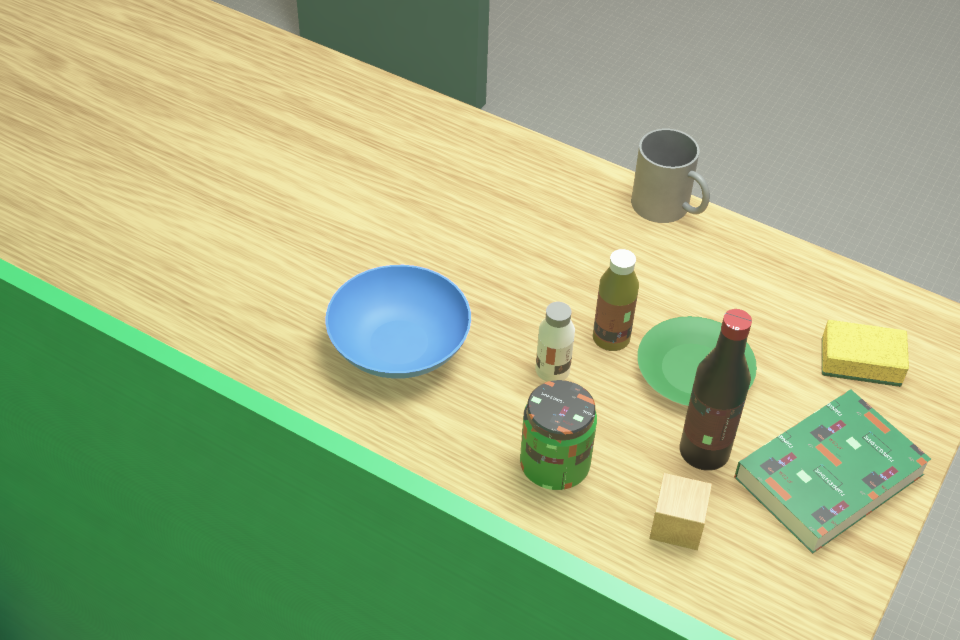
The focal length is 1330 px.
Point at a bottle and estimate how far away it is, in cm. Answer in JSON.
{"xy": [555, 343], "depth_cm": 158.1}
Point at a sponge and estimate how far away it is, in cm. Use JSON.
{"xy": [864, 353], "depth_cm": 163.0}
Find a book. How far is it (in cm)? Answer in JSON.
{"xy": [831, 469], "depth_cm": 152.0}
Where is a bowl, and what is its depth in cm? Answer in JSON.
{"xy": [398, 320], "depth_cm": 169.1}
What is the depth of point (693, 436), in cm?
152.1
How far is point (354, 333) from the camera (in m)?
1.667
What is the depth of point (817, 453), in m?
1.534
